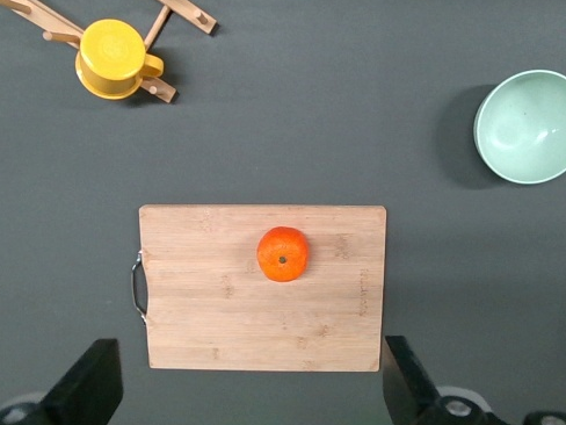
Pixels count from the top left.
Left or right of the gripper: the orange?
right
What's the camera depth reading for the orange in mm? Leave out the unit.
550
